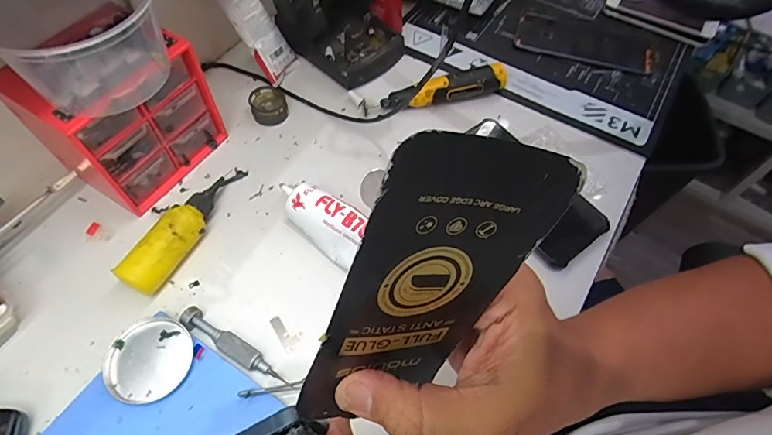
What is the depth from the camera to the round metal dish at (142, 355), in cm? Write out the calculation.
Edges: (103, 361), (192, 360)
True span across the view ≈ 7.1 cm
Apparent span = √((192 − 103)² + (361 − 360)²) = 89 px
Focal length ≈ 440 px
Distance from the camera = focal length × true span ÷ apparent span = 440 × 7.1 ÷ 89 = 35.1 cm
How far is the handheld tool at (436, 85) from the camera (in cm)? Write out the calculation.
Edges: (380, 106), (507, 74)
True span across the view ≈ 14.8 cm
Apparent span = √((507 − 380)² + (106 − 74)²) = 131 px
Distance from the camera = focal length × true span ÷ apparent span = 440 × 14.8 ÷ 131 = 49.7 cm
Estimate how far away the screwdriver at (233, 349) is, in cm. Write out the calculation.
Edges: (183, 311), (287, 384)
True span across the view ≈ 10.2 cm
Apparent span = √((287 − 183)² + (384 − 311)²) = 127 px
Distance from the camera = focal length × true span ÷ apparent span = 440 × 10.2 ÷ 127 = 35.3 cm
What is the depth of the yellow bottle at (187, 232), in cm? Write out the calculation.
Edges: (238, 169), (130, 287)
True span across the view ≈ 14.7 cm
Apparent span = √((238 − 130)² + (287 − 169)²) = 160 px
Distance from the camera = focal length × true span ÷ apparent span = 440 × 14.7 ÷ 160 = 40.4 cm
